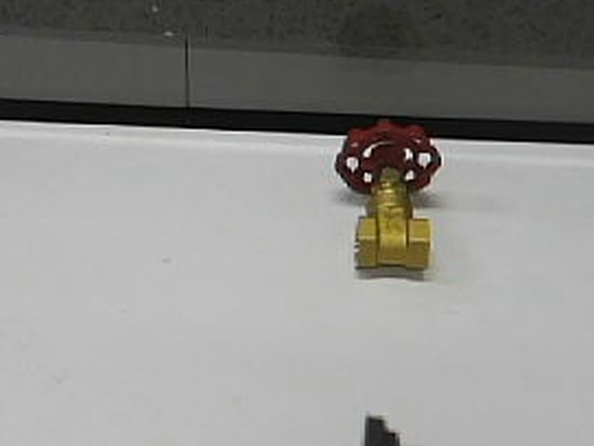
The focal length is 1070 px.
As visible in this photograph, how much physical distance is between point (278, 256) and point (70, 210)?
0.353ft

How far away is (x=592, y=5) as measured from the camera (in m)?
0.54

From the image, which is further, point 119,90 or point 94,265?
point 119,90

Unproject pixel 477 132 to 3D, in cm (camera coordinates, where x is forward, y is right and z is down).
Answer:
(60.6, 10.2, -5.1)

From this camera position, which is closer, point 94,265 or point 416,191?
point 94,265

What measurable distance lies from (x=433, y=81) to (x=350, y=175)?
3.21 inches

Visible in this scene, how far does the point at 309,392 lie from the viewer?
1.460 ft

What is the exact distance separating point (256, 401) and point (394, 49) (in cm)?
22.0

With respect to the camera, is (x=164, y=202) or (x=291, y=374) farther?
(x=164, y=202)

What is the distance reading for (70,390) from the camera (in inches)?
17.41

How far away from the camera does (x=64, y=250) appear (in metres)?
0.51

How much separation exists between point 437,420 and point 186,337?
0.12m

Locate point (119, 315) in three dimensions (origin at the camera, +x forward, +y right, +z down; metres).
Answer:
(0.479, -0.079, 0.041)

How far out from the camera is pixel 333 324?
478 millimetres

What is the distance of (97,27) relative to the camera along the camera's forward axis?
1.859 feet

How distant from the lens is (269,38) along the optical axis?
1.863ft

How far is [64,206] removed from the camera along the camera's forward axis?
0.54 m

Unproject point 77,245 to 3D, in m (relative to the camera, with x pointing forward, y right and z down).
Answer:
(0.518, -0.104, 0.011)

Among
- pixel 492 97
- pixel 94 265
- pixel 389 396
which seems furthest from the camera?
pixel 492 97

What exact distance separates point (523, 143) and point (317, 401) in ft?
0.77

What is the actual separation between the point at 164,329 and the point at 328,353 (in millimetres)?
73

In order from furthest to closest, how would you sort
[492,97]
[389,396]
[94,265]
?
[492,97]
[94,265]
[389,396]

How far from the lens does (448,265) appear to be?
0.51m
